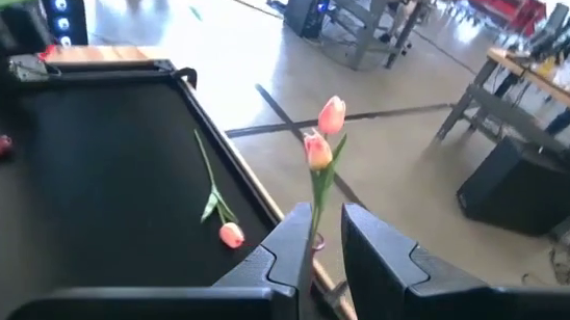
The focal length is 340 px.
> camera to the spot at (437, 96) distance pls
(A) 7.17 metres (B) 3.60 metres
B
> What's the distance from my viewpoint to the spot at (259, 117)?
(A) 1.31 metres (B) 4.41 metres (C) 2.40 metres
C
> What depth would a depth sensor at the camera report for the spot at (437, 34)?
(A) 7.60 metres (B) 4.99 metres
B
> How far does the camera sit from the spot at (177, 283)?
(A) 0.15 metres (B) 0.54 metres (C) 0.28 metres (D) 0.08 metres
B
> How much is the distance from the spot at (177, 283) to the spot at (208, 206)?
(A) 0.02 metres (B) 0.08 metres (C) 0.05 metres (D) 0.16 metres
D
> What's the depth to the spot at (208, 206)?
(A) 1.42 metres (B) 3.13 metres (C) 0.65 metres (D) 6.88 metres
C
> how far away is the spot at (395, 203) from the camera in this shot
(A) 4.60 metres (B) 9.94 metres (C) 2.13 metres
C
